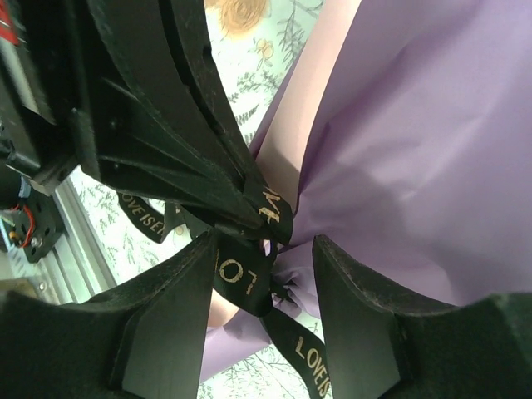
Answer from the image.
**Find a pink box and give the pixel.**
I can't see the pink box here.

**How much further along its pointing direction must the tool tip go to reach the level of the paper at pixel 416,125, in mm?**
43 millimeters

